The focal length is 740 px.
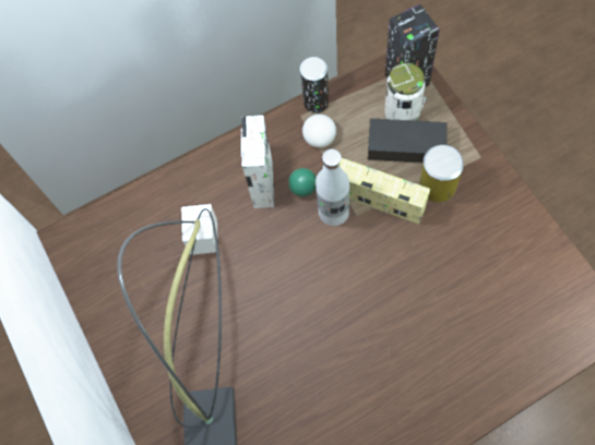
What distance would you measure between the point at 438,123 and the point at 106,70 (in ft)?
2.598

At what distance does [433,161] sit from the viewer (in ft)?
4.492

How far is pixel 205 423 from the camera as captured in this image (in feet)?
4.262

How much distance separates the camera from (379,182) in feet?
4.566

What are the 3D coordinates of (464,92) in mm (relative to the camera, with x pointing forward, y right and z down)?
(2249, 513, -401)

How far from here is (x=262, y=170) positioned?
132.7 centimetres

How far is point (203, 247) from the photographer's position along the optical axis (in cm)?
141.6

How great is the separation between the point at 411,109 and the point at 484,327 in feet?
1.455

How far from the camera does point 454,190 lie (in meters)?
1.430

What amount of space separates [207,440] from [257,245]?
36.9 cm

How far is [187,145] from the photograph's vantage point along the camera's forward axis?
219.5cm

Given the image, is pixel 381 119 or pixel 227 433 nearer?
pixel 227 433

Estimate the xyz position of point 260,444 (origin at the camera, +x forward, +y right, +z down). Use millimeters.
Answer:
(1305, -63, 384)

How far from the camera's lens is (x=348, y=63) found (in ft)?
7.588

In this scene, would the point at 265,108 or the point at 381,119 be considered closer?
the point at 381,119

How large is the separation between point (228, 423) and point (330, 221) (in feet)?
1.364
